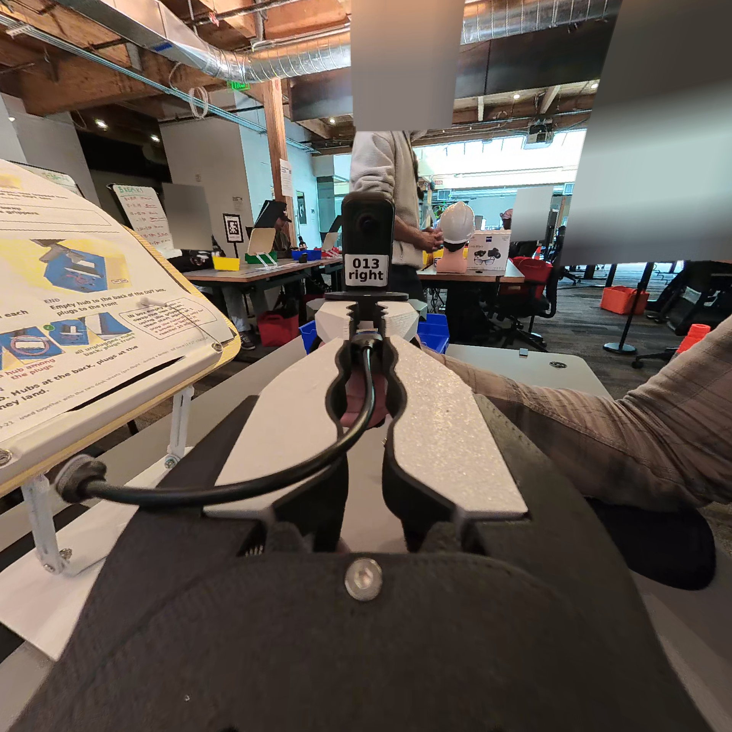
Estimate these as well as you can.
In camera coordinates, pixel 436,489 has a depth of 6.6 cm.
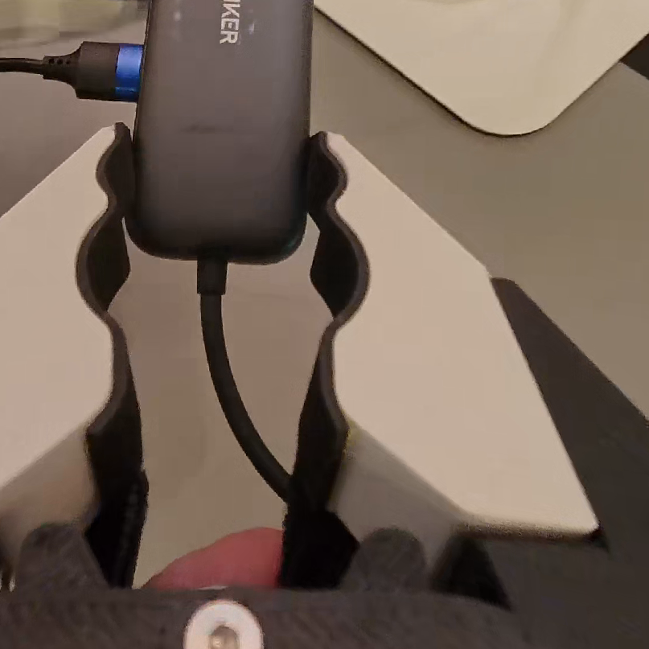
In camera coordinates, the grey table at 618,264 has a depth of 31.0 cm.
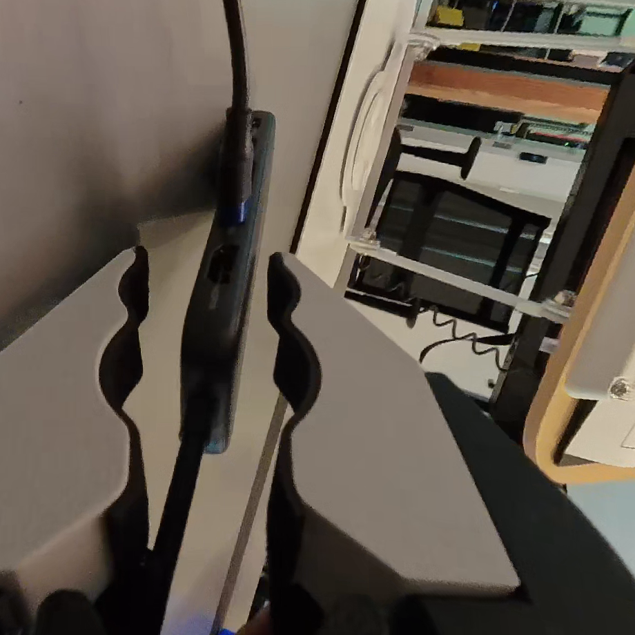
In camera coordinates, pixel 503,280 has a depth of 217.6 cm.
